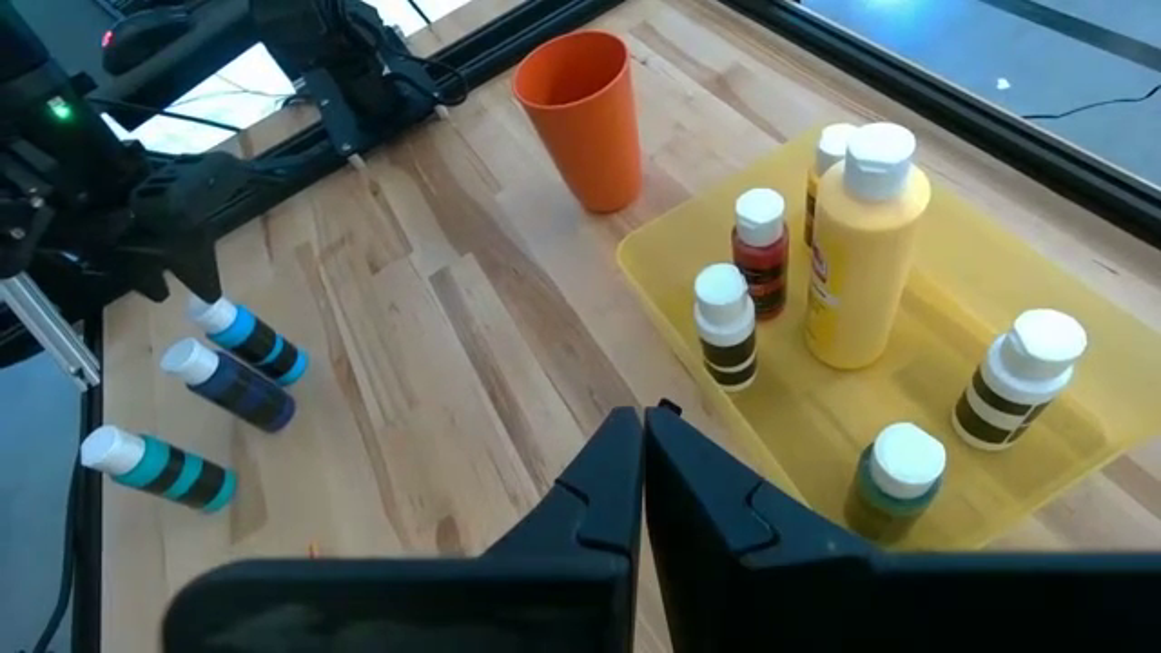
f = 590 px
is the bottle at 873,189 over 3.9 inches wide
no

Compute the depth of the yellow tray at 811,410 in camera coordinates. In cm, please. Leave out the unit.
36.4

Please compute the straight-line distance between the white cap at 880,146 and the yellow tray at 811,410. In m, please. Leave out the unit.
0.174

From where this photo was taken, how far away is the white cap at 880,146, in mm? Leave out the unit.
250

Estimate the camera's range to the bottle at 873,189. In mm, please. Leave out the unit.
257

